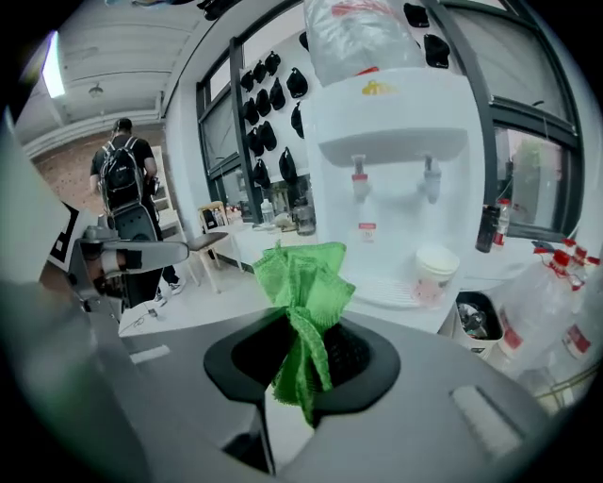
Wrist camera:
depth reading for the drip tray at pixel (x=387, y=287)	25.4 cm
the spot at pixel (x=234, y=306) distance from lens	86.0 cm
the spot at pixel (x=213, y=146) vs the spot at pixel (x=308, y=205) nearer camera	the spot at pixel (x=308, y=205)
